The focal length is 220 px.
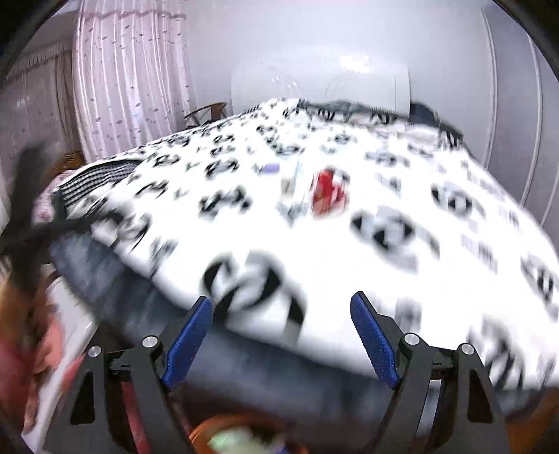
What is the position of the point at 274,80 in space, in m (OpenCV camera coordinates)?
(-0.073, -1.589, 1.672)

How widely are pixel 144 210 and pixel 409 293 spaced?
1.507ft

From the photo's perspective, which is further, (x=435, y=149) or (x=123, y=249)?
(x=435, y=149)

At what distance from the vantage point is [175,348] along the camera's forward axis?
0.069m

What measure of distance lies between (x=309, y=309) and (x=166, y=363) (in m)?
0.132

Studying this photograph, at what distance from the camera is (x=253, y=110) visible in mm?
1058

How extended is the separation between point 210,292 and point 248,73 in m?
2.354

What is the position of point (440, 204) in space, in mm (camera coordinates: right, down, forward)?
(255, -61, 273)

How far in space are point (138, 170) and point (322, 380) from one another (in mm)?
721

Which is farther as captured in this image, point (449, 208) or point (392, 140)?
point (392, 140)

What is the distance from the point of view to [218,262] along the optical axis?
0.234 m

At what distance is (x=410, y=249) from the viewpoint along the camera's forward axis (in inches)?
8.20

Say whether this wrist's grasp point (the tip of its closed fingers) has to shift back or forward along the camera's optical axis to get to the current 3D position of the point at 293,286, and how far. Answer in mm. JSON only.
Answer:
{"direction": "forward", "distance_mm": 68}

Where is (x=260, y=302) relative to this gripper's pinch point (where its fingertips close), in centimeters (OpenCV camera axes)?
(-2.1, 1.8, 5.9)

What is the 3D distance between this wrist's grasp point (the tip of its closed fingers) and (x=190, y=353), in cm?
6.6

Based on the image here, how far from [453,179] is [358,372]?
430 mm

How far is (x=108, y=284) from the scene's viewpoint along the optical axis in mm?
234

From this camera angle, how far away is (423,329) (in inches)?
5.55

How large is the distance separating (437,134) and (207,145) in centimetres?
87.7

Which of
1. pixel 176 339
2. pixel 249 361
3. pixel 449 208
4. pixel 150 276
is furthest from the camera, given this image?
pixel 449 208

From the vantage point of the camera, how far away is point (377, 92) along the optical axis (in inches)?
55.91

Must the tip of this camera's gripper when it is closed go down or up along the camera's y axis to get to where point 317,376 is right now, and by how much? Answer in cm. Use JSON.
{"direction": "down", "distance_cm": 6.6}

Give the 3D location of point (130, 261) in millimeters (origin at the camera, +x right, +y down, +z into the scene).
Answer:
(-219, 28, 253)

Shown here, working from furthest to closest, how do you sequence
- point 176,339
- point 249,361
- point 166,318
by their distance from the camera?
point 166,318, point 249,361, point 176,339

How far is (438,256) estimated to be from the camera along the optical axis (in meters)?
0.194

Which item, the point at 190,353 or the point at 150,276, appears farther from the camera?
the point at 150,276

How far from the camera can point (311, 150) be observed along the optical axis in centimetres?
51.2
